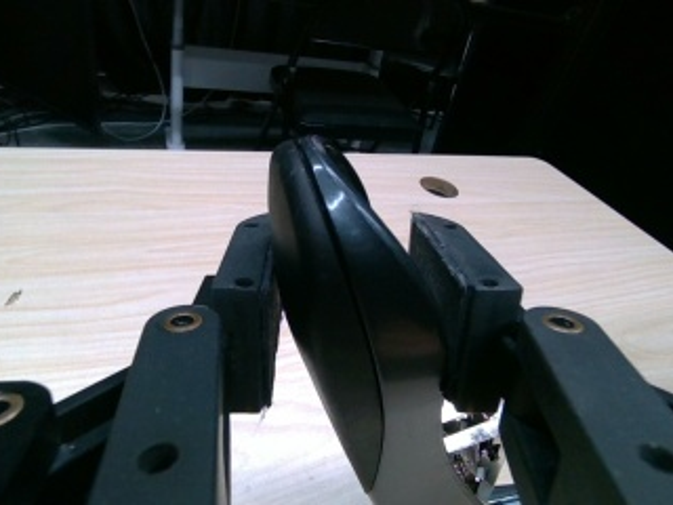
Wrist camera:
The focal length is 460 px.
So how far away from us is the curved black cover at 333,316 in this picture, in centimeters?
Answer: Around 7.9 cm
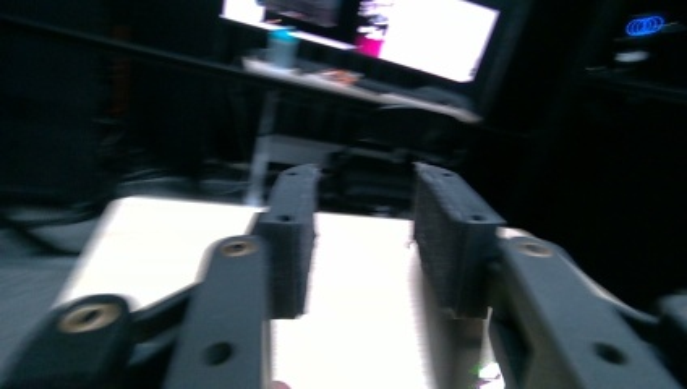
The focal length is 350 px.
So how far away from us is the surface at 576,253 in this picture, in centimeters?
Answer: Around 127.4 cm
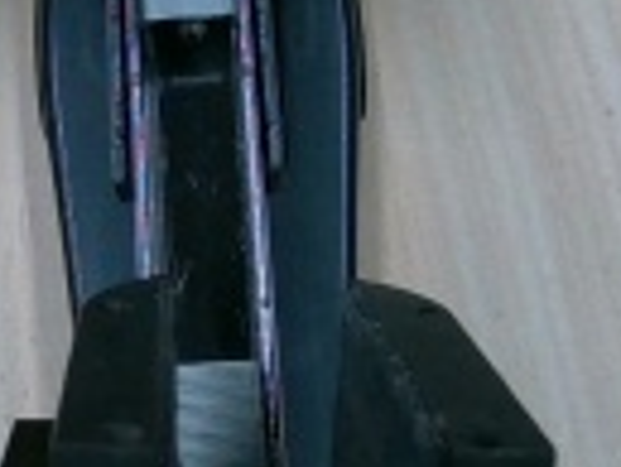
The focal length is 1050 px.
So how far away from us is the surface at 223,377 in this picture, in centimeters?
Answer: Around 11.1 cm
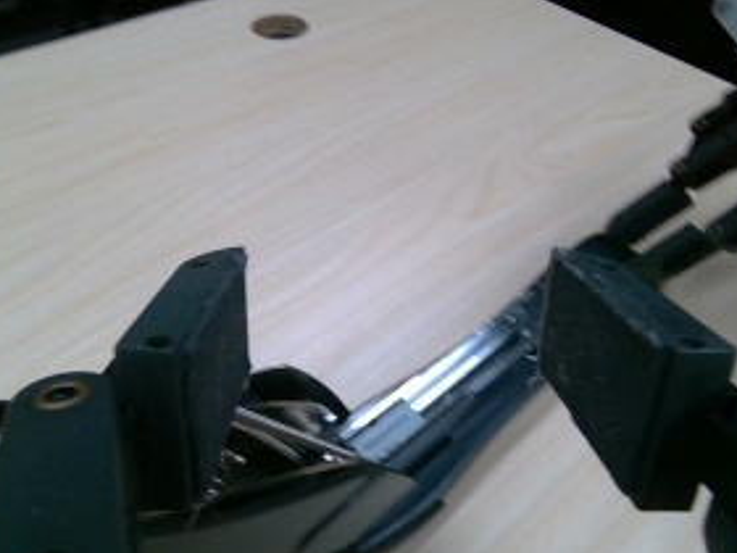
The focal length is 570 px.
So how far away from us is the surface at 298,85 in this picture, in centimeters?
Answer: Around 44.0 cm
